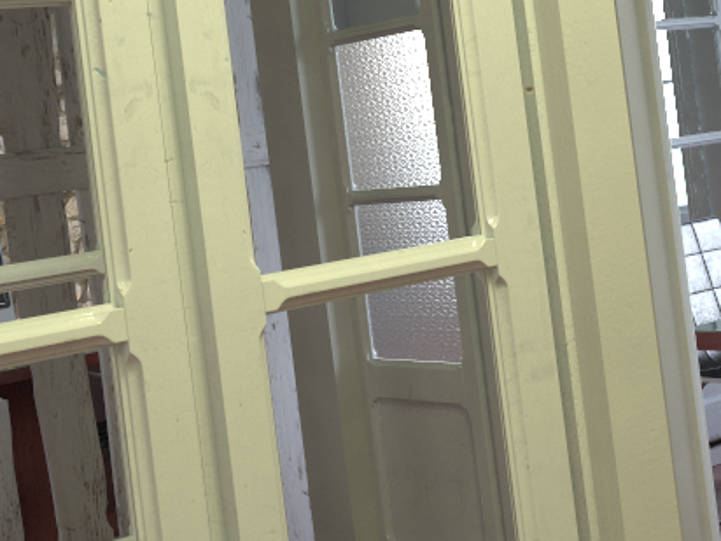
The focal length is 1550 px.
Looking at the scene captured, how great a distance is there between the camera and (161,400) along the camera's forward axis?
4.99ft

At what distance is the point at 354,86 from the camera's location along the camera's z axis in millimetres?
4088

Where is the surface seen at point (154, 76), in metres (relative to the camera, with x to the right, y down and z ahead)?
(-0.21, -0.20, 1.54)

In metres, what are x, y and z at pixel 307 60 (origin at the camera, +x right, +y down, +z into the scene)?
(-0.14, -0.56, 4.12)

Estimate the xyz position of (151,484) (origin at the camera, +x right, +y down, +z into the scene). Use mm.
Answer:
(-203, 205, 1519)

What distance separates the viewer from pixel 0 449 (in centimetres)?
402

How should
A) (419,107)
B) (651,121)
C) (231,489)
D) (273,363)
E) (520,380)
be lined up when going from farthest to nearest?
(273,363) > (419,107) > (651,121) > (520,380) > (231,489)

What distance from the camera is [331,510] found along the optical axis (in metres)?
4.28

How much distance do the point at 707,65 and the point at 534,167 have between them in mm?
4096

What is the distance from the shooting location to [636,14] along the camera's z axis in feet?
10.8

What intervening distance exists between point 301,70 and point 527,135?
7.61 feet

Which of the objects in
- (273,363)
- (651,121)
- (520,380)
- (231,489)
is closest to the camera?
(231,489)

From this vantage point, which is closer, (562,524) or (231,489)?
(231,489)

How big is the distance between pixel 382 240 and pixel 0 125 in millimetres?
1047

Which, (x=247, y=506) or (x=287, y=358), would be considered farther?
(x=287, y=358)

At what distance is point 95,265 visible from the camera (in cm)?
245

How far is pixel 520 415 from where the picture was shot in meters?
1.84

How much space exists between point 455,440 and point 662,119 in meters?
1.08

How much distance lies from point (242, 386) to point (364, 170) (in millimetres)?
2554

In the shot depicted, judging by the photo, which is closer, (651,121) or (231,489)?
(231,489)

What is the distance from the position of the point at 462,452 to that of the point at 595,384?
2127mm

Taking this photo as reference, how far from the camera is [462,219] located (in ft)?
12.6

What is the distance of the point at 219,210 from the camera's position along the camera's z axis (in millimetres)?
1565
